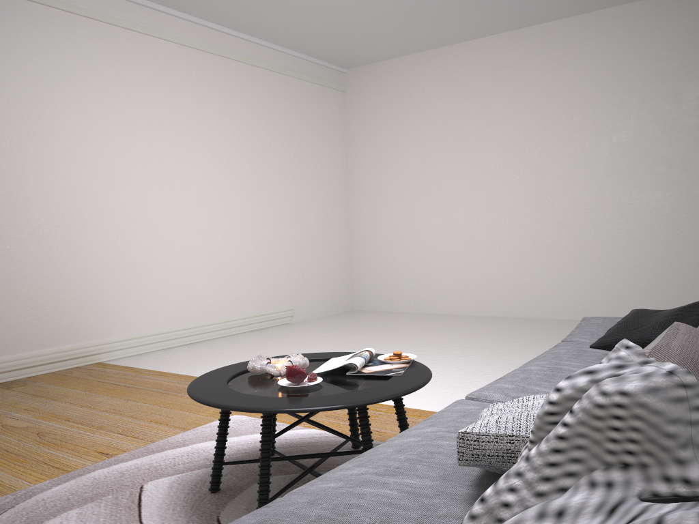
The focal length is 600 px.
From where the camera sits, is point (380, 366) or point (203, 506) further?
point (380, 366)

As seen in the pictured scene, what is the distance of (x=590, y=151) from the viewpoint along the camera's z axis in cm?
634

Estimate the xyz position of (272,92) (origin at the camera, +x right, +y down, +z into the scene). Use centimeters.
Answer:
(-116, -195, 692)

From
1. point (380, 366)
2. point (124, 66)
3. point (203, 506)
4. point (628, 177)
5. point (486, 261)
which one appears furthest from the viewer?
point (486, 261)

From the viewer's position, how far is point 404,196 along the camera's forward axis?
7640 millimetres

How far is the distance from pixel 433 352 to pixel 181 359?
2.14 m

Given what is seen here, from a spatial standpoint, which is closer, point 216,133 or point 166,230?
point 166,230

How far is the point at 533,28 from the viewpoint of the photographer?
6.60m

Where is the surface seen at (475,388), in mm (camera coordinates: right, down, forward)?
(645, 797, 3828)

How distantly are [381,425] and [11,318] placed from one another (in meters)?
3.15

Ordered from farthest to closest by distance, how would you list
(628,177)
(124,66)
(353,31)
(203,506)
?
(353,31) → (628,177) → (124,66) → (203,506)

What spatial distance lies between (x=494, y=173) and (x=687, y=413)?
21.6 feet

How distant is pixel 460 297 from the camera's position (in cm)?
728

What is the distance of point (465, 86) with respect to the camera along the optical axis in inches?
279

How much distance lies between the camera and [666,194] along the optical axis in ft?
19.5

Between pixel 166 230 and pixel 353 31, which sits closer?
pixel 166 230

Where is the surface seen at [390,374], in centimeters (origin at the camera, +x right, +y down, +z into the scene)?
(7, 43, 232)

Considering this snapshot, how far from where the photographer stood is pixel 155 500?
2.29 metres

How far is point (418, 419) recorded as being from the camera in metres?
3.20

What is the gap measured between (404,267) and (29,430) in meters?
5.04

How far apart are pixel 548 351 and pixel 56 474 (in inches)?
87.2

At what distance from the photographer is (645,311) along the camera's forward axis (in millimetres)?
2665

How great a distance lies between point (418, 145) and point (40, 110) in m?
4.19
